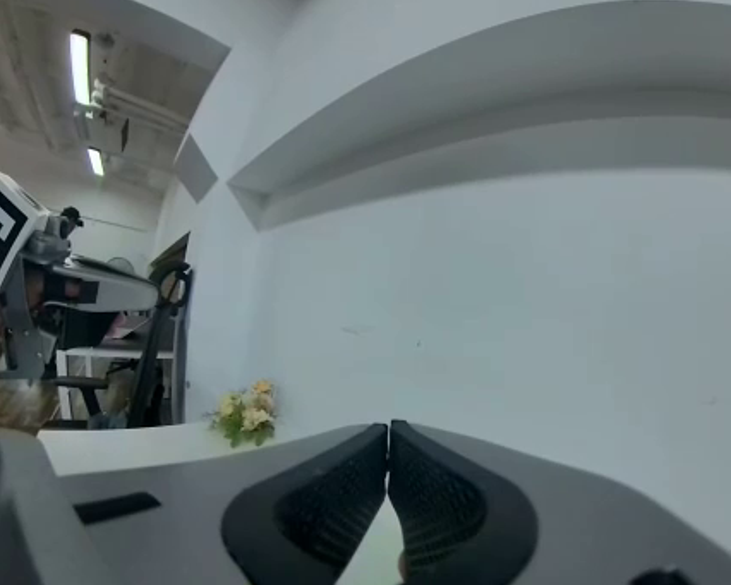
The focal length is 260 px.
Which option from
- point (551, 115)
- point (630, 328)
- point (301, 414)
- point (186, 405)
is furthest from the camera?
point (186, 405)

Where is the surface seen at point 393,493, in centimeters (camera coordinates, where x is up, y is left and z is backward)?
(-8.6, -1.0, -9.4)

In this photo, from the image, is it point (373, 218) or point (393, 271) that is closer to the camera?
point (393, 271)

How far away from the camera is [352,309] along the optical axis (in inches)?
21.75

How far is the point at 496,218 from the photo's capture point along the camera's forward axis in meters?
0.364

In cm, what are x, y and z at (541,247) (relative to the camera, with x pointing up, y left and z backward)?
(6.5, -24.6, -31.4)

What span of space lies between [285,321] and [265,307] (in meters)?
0.146

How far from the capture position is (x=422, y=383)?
0.415 metres

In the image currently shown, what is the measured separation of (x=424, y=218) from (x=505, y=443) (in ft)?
1.302

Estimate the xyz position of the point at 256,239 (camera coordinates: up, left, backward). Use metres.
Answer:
(0.202, 0.418, -0.960)

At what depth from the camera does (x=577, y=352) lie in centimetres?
26.4

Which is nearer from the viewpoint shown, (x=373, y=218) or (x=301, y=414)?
(x=373, y=218)

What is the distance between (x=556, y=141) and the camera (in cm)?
30.4

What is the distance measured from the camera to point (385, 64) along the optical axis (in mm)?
352

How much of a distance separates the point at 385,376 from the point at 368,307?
141mm

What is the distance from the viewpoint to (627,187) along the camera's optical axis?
0.767ft

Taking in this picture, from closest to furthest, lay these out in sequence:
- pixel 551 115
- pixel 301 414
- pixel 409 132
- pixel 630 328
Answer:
pixel 630 328
pixel 551 115
pixel 409 132
pixel 301 414

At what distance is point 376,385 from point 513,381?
10.00 inches

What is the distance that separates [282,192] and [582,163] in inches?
33.87

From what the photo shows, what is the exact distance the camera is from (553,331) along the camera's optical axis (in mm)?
290

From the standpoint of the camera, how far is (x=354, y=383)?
0.521m

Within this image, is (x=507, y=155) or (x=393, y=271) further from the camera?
(x=393, y=271)

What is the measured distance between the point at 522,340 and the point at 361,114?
517 mm
